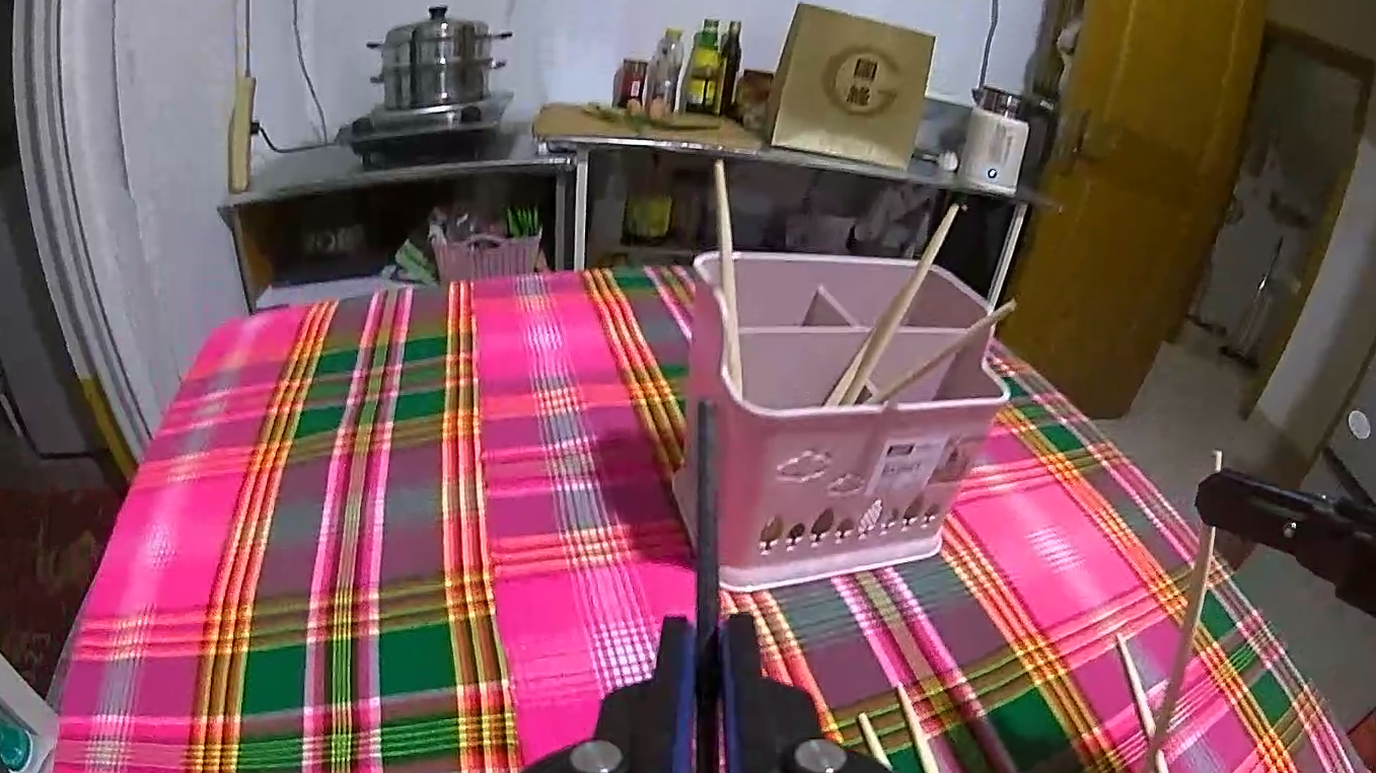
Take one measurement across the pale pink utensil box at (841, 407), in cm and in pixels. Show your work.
Actual size ≈ 17.1 cm
Edges: (836, 574), (846, 256)
Size in pixels = √((846 − 836)² + (574 − 256)²) = 318 px
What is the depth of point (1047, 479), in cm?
41.7
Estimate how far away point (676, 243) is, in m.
1.512
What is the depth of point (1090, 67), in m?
1.071
